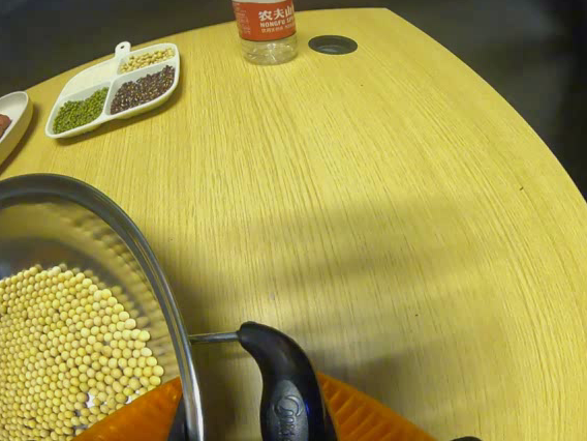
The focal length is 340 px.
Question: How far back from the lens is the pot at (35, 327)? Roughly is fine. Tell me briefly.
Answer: The estimated depth of the pot at (35, 327) from the camera is 16 cm.

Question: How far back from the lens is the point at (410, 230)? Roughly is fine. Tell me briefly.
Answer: The estimated depth of the point at (410, 230) from the camera is 20 cm.

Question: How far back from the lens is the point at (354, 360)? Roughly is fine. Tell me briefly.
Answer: The estimated depth of the point at (354, 360) from the camera is 16 cm.

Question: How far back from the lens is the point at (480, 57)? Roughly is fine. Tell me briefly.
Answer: The estimated depth of the point at (480, 57) from the camera is 44 cm.

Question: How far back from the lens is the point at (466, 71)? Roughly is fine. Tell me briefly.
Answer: The estimated depth of the point at (466, 71) from the camera is 30 cm.

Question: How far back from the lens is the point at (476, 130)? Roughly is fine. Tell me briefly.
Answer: The estimated depth of the point at (476, 130) from the camera is 24 cm.

